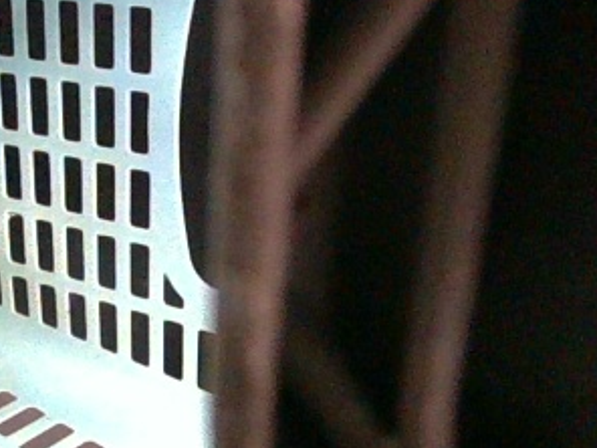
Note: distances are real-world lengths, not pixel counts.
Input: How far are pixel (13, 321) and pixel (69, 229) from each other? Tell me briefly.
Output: Best guess: 5.5 centimetres.
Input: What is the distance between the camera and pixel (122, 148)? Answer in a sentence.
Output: It's 26.3 centimetres away.
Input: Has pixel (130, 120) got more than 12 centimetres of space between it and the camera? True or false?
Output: true
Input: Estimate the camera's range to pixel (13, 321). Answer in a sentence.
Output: It's 30.8 centimetres away.
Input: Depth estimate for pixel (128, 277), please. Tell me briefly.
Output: Somewhere near 27.9 centimetres.
